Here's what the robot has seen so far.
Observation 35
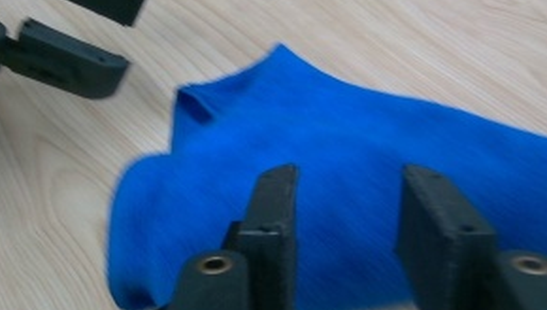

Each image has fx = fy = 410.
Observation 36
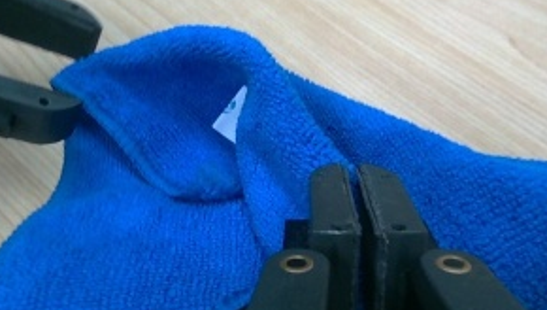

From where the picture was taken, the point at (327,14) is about 21.2cm away.
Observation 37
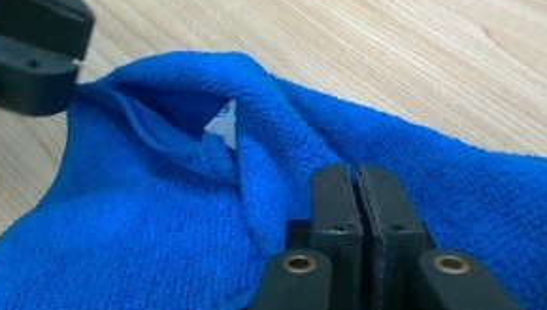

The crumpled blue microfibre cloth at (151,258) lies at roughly 10.4cm from the camera.
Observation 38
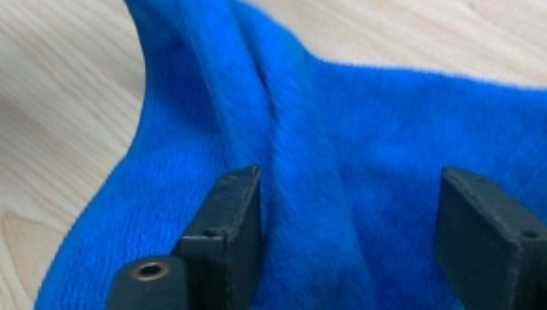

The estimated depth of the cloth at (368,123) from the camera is 16.1cm.
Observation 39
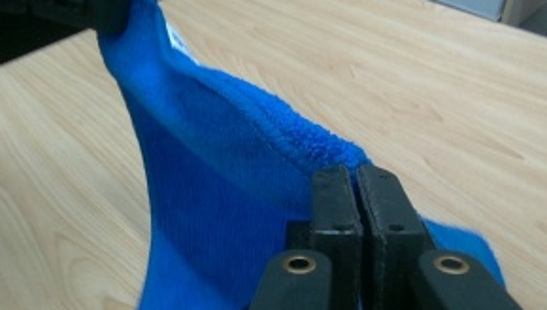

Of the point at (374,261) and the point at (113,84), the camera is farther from the point at (113,84).
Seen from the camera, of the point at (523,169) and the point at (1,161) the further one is the point at (1,161).
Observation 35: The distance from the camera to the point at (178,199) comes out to 15.5cm.
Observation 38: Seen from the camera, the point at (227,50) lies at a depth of 13.5cm.
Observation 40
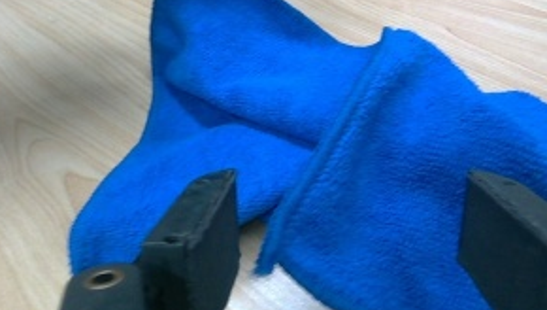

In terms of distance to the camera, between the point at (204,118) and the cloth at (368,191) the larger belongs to the point at (204,118).
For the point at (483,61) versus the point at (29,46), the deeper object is the point at (29,46).
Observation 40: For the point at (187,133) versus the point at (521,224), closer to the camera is the point at (521,224).
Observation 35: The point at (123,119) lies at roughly 23.3cm from the camera.
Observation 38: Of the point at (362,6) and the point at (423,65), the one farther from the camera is the point at (362,6).
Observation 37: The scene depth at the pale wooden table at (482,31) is 18.5cm.
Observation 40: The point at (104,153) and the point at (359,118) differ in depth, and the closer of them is the point at (359,118).
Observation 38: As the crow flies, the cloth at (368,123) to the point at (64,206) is 13.1cm.
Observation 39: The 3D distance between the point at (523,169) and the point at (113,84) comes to 39.0cm.
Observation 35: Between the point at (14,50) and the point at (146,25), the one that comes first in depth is the point at (14,50).
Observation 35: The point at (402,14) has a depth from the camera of 26.8cm.
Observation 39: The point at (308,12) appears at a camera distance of 50.8cm.
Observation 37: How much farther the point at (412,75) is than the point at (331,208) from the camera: 9.5cm.
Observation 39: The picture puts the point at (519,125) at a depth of 32.7cm.
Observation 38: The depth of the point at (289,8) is 23.7cm.
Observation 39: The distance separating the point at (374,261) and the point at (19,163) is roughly 37.4cm.
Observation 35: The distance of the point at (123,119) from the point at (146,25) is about 8.3cm.
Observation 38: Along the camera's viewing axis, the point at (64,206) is 18.0cm out.
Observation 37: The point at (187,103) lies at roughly 14.7cm from the camera.
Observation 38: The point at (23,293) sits 16.0cm from the camera.
